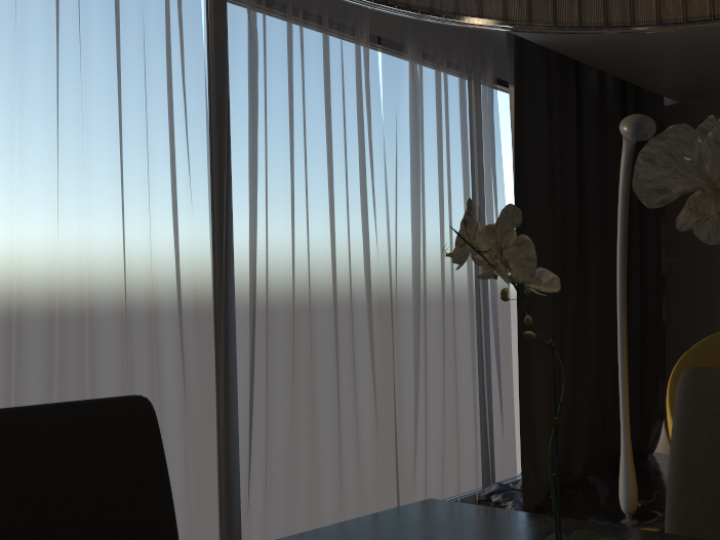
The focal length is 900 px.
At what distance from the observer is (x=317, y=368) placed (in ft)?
13.7

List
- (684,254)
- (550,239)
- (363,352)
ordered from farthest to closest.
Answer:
(684,254) → (550,239) → (363,352)

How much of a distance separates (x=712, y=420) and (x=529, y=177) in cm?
348

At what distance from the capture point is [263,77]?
13.0ft

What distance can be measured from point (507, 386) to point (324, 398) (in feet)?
5.01

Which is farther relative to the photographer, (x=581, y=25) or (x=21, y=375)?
(x=21, y=375)

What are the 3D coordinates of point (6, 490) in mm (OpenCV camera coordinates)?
(-508, 320, 1382)

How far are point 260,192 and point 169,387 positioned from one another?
3.04 feet

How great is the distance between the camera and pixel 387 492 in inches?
175

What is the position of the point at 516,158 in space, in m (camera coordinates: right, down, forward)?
(0.85, -0.61, 4.87)

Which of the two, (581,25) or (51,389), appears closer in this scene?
(581,25)

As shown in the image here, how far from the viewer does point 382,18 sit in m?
4.61

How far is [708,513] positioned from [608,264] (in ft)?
13.8

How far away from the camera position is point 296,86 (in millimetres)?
4143

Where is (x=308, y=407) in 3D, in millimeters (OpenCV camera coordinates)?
(-225, 609, 4053)

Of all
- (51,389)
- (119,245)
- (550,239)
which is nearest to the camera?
(51,389)

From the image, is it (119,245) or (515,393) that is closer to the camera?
(119,245)

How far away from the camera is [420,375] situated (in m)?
4.68

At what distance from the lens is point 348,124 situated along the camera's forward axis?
4393 mm

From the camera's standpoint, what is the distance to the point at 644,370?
6.00 metres

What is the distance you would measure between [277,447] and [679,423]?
2540 mm

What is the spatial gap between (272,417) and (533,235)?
185cm

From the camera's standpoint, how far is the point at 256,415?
12.7 feet
